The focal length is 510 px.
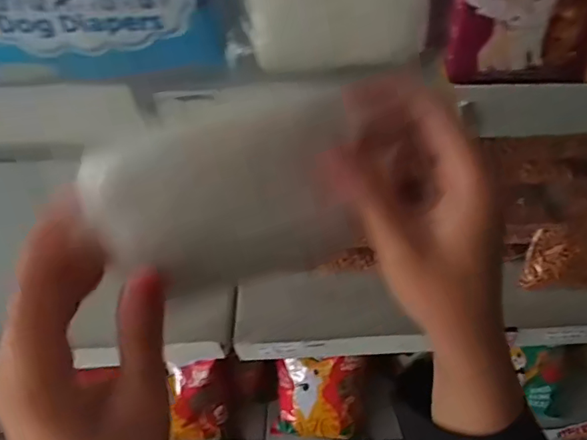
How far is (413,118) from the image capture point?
8.62 inches

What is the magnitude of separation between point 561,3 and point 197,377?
0.61 metres

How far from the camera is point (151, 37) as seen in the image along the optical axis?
0.34m

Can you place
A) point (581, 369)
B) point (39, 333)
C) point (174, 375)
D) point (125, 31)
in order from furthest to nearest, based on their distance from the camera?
point (581, 369) > point (174, 375) > point (125, 31) > point (39, 333)

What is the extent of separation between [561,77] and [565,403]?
74.5cm

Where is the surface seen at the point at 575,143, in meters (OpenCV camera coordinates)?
(0.276, -0.074, 0.468)

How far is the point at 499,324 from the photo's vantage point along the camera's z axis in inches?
9.27

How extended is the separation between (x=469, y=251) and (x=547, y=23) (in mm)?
178

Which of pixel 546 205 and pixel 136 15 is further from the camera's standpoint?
pixel 546 205

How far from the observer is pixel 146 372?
0.706 feet

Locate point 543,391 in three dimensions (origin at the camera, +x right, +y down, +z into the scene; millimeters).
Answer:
(387, 267, 708)

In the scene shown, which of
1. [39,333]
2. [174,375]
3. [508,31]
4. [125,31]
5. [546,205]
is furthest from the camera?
[174,375]

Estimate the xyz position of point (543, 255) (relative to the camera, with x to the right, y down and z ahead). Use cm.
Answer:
(29.3, 4.2, 55.2)

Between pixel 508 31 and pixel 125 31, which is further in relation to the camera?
pixel 125 31

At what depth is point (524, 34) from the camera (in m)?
0.30

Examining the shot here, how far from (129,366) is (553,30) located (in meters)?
0.30

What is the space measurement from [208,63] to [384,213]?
19.2 centimetres

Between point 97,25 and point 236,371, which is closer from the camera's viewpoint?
point 97,25

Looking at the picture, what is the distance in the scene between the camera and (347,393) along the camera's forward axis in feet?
2.34

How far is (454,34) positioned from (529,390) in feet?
1.99

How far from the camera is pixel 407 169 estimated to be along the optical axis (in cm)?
25.2

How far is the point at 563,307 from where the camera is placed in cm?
58.5

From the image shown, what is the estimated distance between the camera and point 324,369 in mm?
705
